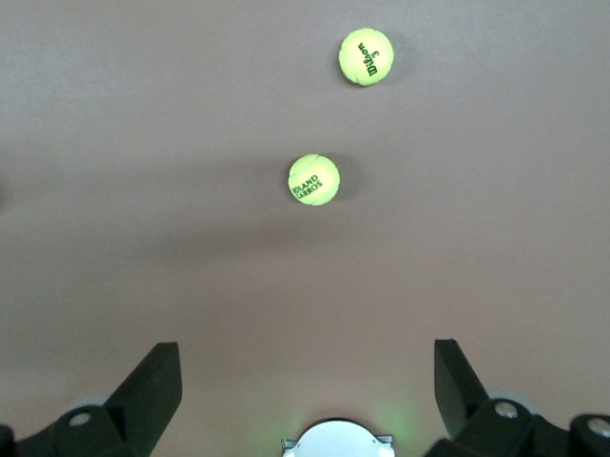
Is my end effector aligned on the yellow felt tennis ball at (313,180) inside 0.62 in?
no
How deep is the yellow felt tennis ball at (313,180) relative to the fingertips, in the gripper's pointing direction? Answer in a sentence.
The remaining forward travel before the fingers are even with the yellow felt tennis ball at (313,180) is 404 mm.
